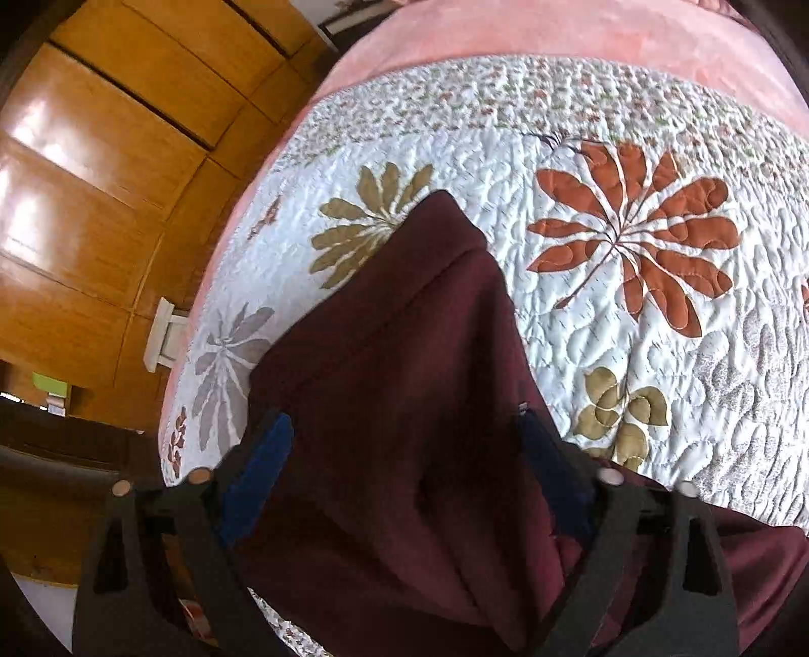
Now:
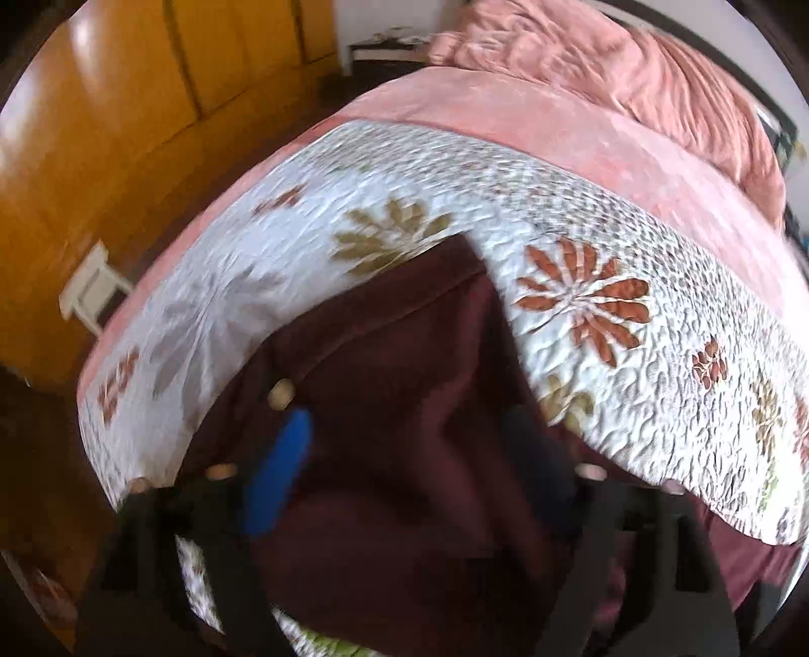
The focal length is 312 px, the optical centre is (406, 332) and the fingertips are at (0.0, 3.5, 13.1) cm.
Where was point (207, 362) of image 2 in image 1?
[229, 412]
